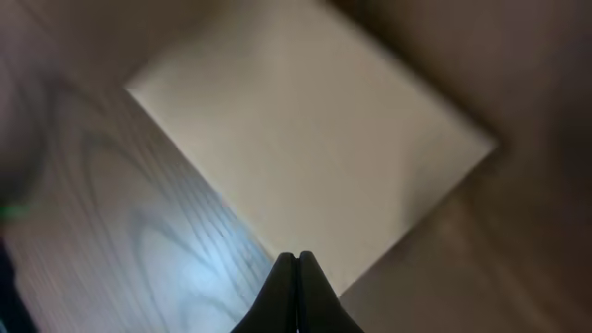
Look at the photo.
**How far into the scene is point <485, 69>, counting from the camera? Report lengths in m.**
about 0.266 m

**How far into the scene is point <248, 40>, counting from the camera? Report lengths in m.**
about 0.197 m

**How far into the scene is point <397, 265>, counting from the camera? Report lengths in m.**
about 0.260 m

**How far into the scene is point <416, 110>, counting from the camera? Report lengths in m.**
about 0.174 m

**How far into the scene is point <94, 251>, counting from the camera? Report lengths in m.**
about 0.315 m

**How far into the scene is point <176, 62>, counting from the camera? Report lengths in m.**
about 0.205 m

